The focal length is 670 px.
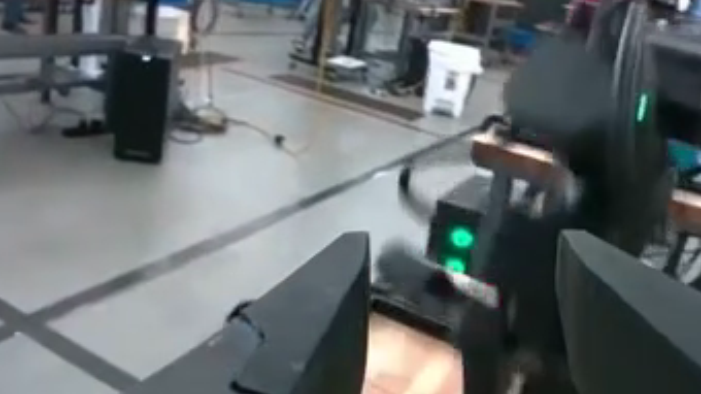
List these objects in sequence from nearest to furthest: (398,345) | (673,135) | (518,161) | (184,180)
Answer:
(673,135) → (398,345) → (518,161) → (184,180)

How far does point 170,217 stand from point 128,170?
60.5cm

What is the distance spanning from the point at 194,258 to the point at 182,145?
1394mm

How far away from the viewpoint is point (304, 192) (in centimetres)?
362.3

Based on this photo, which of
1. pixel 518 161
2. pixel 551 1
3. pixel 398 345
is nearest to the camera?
pixel 398 345

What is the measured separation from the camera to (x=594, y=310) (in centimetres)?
8.8

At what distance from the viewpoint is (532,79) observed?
31.1cm

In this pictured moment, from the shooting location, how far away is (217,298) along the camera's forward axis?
251.9 centimetres

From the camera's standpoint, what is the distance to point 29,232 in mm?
2760

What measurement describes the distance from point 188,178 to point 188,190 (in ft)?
0.54

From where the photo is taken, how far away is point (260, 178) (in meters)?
3.72

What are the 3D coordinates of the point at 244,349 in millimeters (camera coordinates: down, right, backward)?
(15, -10, -69)

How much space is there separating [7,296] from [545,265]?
7.794 feet

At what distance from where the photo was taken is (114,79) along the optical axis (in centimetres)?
361.7

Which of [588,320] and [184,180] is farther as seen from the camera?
[184,180]

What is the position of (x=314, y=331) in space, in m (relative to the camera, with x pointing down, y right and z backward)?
(0.014, -0.004, -0.072)

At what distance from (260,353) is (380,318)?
0.74 meters

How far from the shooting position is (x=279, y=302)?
0.264 ft

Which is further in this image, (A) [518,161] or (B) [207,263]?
(B) [207,263]

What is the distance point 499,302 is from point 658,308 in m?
0.25

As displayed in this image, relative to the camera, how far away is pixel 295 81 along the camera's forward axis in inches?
231.40

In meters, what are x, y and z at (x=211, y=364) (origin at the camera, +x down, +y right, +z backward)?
(0.016, -0.013, -0.066)

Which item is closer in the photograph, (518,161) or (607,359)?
(607,359)
